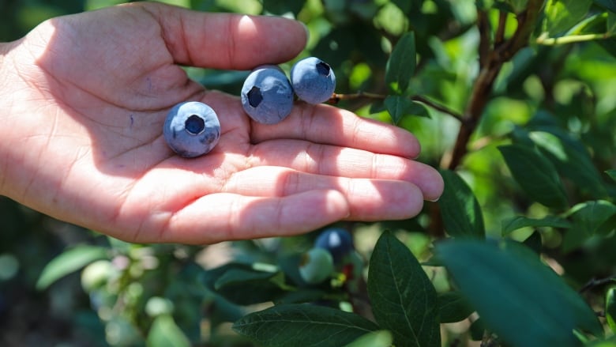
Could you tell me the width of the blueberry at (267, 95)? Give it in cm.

Around 2.2 cm

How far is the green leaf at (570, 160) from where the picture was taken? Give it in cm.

Around 38.0 cm

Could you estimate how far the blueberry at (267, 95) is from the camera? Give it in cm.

Around 36.8 cm

